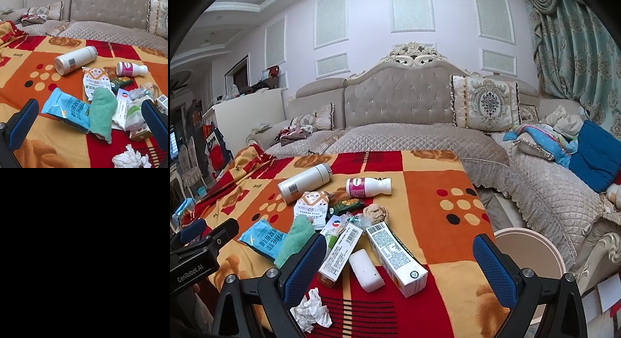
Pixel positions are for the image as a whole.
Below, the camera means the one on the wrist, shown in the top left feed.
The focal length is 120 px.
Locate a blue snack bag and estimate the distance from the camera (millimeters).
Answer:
(66, 111), 221 millimeters

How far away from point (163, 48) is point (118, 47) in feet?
2.60

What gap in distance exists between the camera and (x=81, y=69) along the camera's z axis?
1.430ft

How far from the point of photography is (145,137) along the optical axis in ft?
0.69

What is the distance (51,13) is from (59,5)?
17.3 centimetres

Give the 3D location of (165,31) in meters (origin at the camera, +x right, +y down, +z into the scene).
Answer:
(1.074, -0.645, 1.227)

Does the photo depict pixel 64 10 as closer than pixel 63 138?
No

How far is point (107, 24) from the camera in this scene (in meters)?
1.38

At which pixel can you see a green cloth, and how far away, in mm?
[102, 110], 244 mm

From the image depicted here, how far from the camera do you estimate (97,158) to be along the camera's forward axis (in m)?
0.21

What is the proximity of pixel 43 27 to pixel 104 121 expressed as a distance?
4.278 ft

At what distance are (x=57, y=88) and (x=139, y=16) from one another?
1.60 meters

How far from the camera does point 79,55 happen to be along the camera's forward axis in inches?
16.01

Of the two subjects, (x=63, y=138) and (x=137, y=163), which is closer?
(x=137, y=163)

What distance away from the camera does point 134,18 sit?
1359 millimetres

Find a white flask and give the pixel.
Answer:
[74,60]

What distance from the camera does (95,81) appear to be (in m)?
0.35

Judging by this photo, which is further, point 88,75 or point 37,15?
point 37,15

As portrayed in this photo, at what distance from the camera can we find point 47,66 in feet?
1.45

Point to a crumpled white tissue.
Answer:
(130, 162)

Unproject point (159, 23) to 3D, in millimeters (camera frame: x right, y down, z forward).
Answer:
(968, -740, 1200)

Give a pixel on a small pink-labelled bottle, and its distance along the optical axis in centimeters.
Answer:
(130,69), 38.3 centimeters
